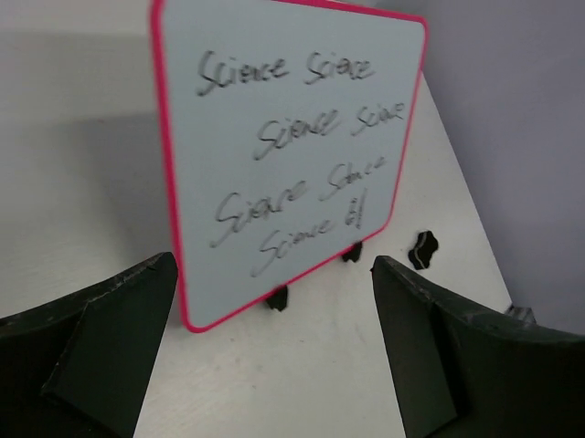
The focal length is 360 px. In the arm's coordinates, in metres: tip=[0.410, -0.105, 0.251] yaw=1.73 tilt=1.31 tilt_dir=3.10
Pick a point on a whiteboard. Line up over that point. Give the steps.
Whiteboard: pixel (287, 96)
Where the gripper would land: (124, 311)
Error right in the picture: about 0.066 m
Error up in the picture: about 0.170 m
Picture right, in the arm's axes = (cos(yaw), sin(yaw)) = (cos(1.73), sin(1.73)) = (-0.159, 0.987)
Picture up, in the arm's axes = (-sin(yaw), cos(yaw)) = (-0.987, -0.159)
Move = error right * picture right + error up * picture up = 0.066 * (-0.159, 0.987) + 0.170 * (-0.987, -0.159) = (-0.178, 0.038) m
New position = tip + move = (0.410, -0.105) + (-0.178, 0.038) = (0.232, -0.067) m
Length of the move = sqrt((-0.178)^2 + 0.038^2) = 0.182 m
Lined up before the move (within 0.02 m)? 0.182 >= 0.02, so no
